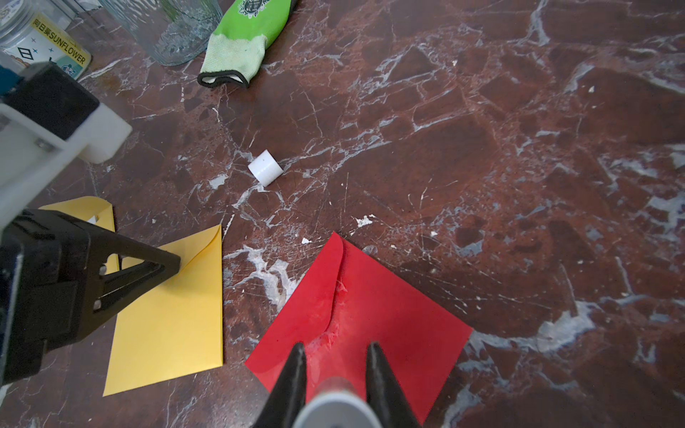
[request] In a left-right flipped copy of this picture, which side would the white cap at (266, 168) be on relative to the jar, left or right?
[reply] left
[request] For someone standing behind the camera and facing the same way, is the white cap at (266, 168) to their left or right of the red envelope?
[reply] left
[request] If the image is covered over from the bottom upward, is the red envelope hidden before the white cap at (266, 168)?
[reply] yes
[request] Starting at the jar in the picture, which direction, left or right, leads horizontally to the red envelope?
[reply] right
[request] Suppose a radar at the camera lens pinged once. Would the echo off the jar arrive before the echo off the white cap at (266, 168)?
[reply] no
